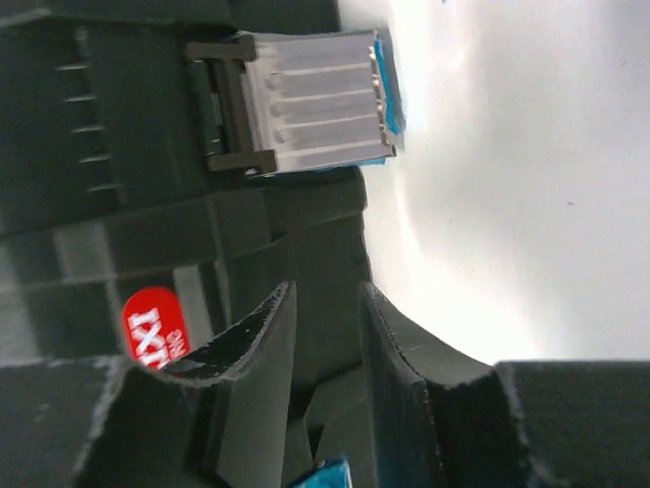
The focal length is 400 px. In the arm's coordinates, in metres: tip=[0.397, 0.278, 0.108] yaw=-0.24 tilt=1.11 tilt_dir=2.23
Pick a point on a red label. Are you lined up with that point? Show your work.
Red label: pixel (152, 314)
Going straight down, the gripper lands at: (476, 252)
Offset right in the image ≈ -0.076 m
Offset up in the image ≈ -0.029 m
Image right, in the arm's axes = (cos(yaw), sin(yaw)) = (cos(-0.24), sin(-0.24)) = (0.971, -0.238)
Image up, in the arm's axes = (-sin(yaw), cos(yaw)) = (0.238, 0.971)
Move = offset right × image right + offset up × image up = -0.076 × (0.971, -0.238) + (-0.029) × (0.238, 0.971) = (-0.081, -0.010) m
New position = tip + move = (0.397, 0.278) + (-0.081, -0.010) = (0.316, 0.268) m
Distance to move = √((-0.081)² + (-0.010)²) = 0.082 m
Lined up (within 0.02 m)? 0.082 ≥ 0.02, so no
